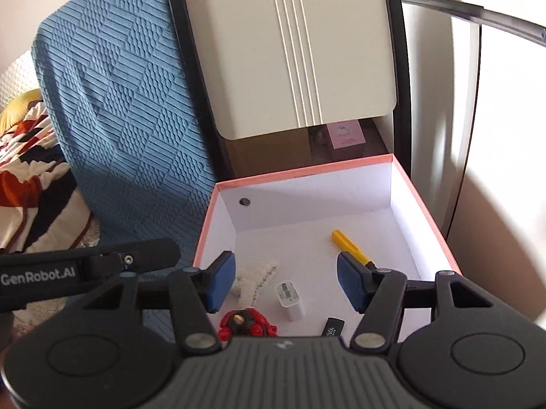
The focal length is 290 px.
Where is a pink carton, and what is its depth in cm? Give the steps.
Location: (346, 135)
Endpoints: (329, 137), (362, 130)
Size in pixels = sqrt((362 - 329)**2 + (137 - 130)**2) = 34 px
Actual size ~ 15.9 cm
Distance = focal length * actual size / size in pixels = 290 * 15.9 / 34 = 135.6 cm
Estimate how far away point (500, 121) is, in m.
0.334
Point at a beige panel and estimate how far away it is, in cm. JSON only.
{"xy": [301, 53], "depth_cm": 40.5}
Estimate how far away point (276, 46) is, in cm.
39.9
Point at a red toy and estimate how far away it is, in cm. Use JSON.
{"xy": [248, 323], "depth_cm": 30.4}
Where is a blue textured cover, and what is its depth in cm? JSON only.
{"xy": [126, 104], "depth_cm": 44.9}
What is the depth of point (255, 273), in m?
0.418
